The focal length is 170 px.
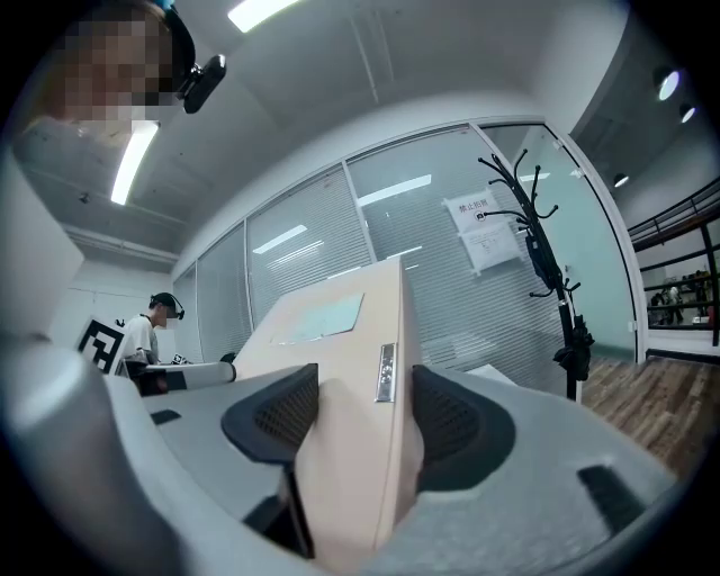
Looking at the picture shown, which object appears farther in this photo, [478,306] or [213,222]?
[213,222]

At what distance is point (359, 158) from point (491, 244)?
111.6 centimetres

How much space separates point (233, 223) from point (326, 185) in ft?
3.743

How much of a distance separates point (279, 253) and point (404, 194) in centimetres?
100.3

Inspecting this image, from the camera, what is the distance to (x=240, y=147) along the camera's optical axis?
1609 mm

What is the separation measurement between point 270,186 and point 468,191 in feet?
5.485

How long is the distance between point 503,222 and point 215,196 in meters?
3.140

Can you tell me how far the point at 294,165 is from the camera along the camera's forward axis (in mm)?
1343

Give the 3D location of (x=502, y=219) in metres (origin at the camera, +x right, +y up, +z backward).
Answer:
(0.815, 0.363, -0.784)

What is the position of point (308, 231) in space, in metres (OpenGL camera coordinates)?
(-0.387, 0.375, -1.179)

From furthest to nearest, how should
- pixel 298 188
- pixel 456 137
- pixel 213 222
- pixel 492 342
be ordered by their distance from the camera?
pixel 213 222 → pixel 298 188 → pixel 456 137 → pixel 492 342

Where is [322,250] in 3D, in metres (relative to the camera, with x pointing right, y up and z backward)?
(-0.268, 0.219, -1.120)

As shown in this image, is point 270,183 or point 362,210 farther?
point 270,183

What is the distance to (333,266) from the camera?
107.8 centimetres

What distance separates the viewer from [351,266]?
1042 millimetres

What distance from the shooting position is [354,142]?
3.876ft

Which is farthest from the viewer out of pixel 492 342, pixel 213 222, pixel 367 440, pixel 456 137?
pixel 213 222

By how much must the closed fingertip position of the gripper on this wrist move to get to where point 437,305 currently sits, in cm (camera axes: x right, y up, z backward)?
(41.4, -7.1, -76.2)

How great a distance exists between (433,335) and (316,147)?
5.878 feet

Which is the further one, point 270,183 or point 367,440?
point 270,183

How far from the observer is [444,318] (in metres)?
0.848

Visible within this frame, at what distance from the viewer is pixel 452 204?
35.16 inches

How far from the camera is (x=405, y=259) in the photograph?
37.46 inches

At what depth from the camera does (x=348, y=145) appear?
1.196m

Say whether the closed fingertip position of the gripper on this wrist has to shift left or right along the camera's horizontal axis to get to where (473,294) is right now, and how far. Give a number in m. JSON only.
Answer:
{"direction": "right", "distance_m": 0.605}

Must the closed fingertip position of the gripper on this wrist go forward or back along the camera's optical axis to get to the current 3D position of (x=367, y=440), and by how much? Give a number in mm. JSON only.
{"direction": "back", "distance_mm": 31}

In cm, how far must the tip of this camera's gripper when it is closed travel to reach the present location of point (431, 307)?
86.5
